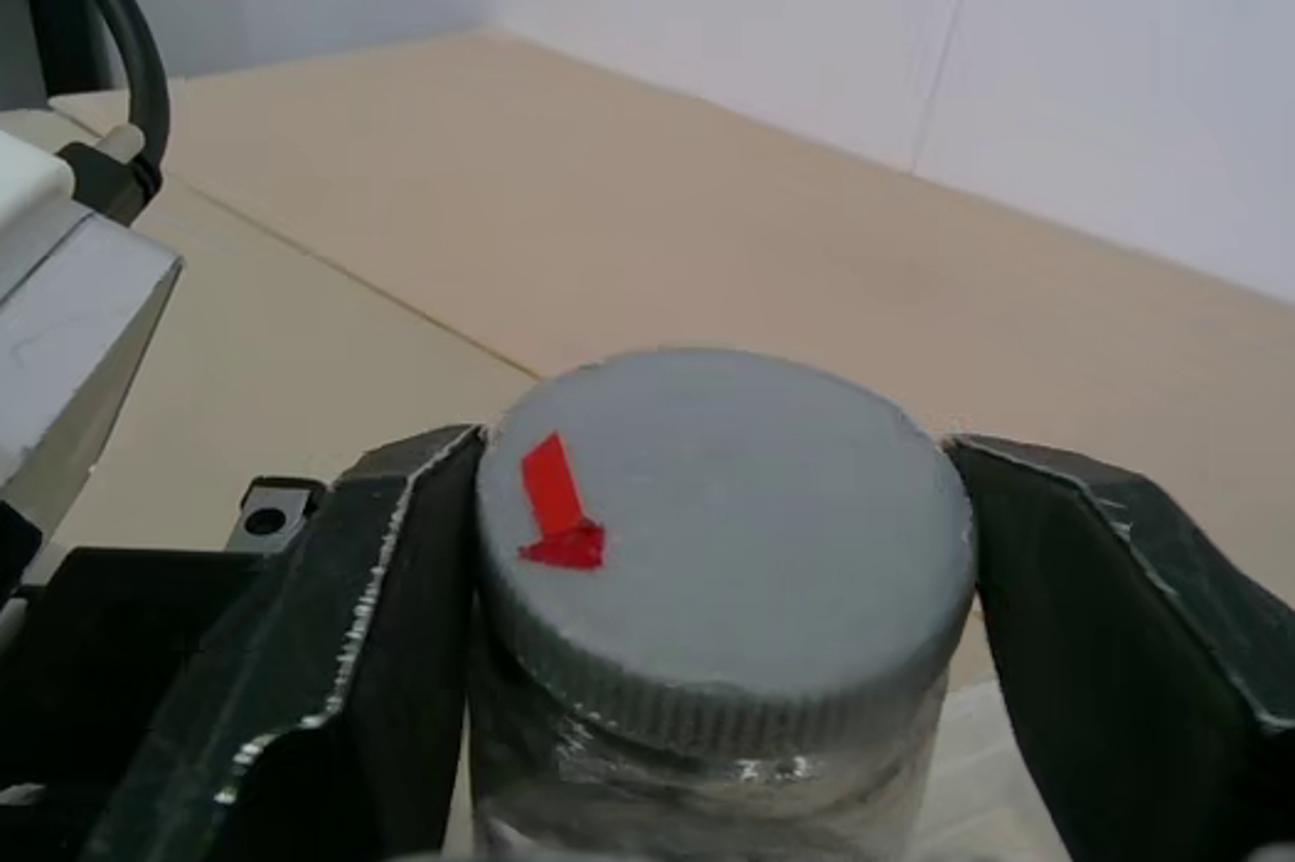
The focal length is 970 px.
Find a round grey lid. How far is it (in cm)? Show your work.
Location: (732, 498)
Endpoints: (486, 552), (971, 552)
Size in the image = 971 - 486 = 485 px
True size ≈ 4.1 cm
Distance = focal length × true size / size in the image = 970 × 4.1 / 485 = 8.2 cm
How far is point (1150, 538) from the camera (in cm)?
6.9
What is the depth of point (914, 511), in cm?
8.7
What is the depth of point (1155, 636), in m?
0.064
